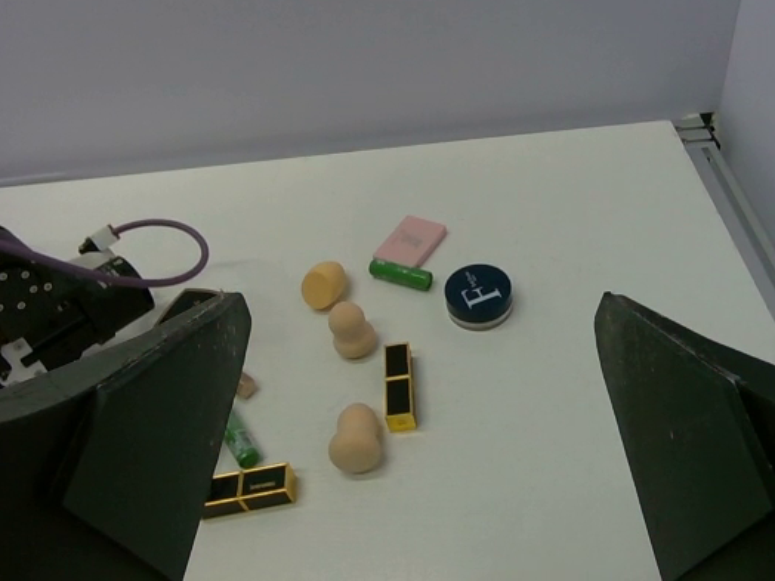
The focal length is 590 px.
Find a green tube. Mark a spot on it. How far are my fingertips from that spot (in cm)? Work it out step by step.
Where the fingertips would meet: pixel (418, 305), depth ≈ 14.9 cm
Green tube: pixel (388, 271), depth ≈ 59.9 cm
Forward = object depth - fingertip depth = 59.9 - 14.9 = 45.0 cm
Right of the fingertips ≈ -3.0 cm
Down from the fingertips ≈ 2.8 cm
Distance = √(forward² + right² + down²) = √(45.0² + (-3.0)² + 2.8²) = 45.2 cm
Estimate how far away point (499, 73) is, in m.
0.75
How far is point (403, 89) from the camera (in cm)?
77.7
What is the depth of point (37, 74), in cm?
80.2
